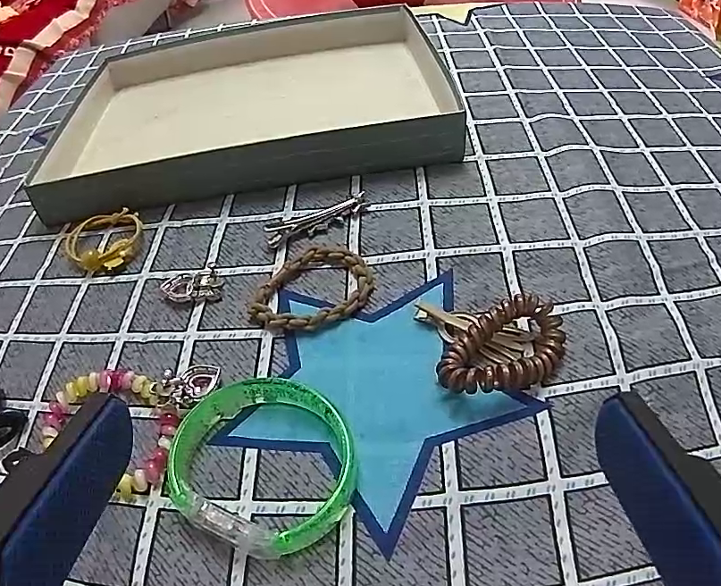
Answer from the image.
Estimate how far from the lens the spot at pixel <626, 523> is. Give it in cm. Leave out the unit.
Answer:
18
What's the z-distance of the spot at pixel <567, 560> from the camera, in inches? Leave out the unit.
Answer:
7
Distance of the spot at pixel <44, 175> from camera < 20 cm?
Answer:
no
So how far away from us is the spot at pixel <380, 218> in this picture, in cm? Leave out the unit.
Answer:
30
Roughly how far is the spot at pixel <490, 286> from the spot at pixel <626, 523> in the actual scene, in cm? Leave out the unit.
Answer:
13
